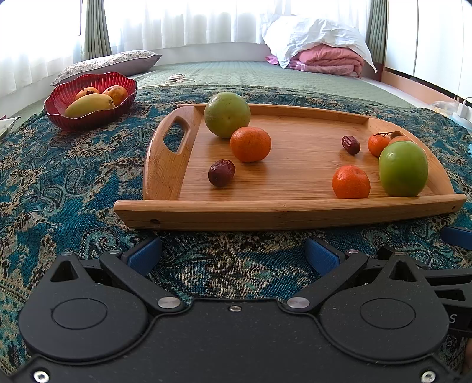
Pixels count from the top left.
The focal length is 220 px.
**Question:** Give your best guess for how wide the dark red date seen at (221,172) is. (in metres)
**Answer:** 0.023 metres

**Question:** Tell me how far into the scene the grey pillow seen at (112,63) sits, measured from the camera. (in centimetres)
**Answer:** 96.8 centimetres

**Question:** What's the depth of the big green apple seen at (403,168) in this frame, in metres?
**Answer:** 0.157 metres

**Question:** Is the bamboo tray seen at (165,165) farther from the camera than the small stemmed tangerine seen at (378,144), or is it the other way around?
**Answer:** the small stemmed tangerine

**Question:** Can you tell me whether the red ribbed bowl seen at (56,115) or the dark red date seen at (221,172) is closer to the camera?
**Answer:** the dark red date

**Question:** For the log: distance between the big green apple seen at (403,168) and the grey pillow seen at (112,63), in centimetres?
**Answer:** 135.4 centimetres

